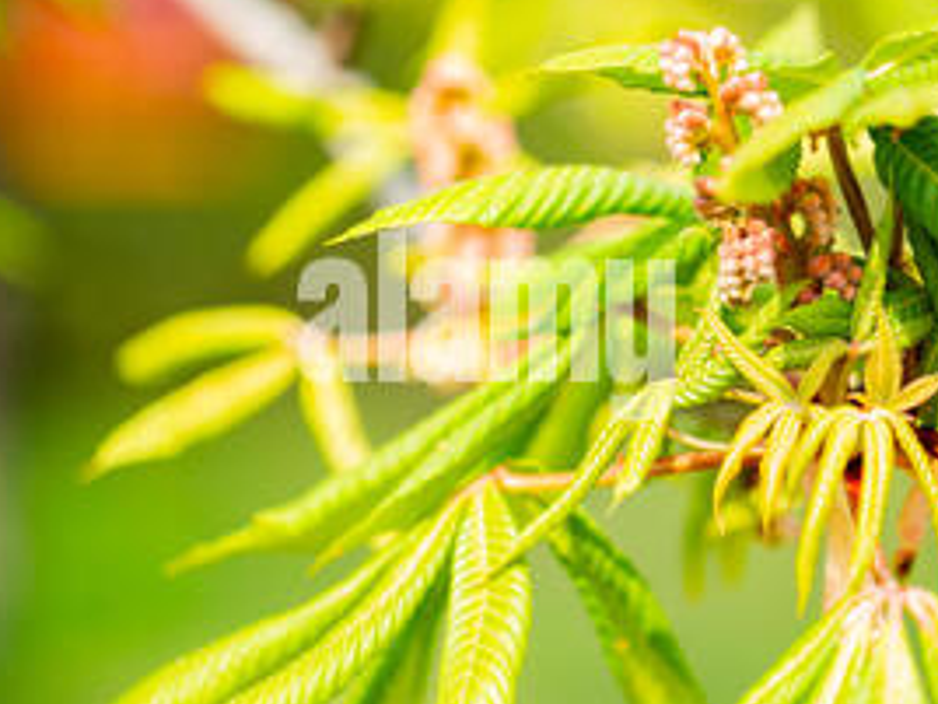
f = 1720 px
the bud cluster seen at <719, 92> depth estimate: 29cm
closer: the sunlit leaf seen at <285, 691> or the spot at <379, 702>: the sunlit leaf seen at <285, 691>
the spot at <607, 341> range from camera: 35cm
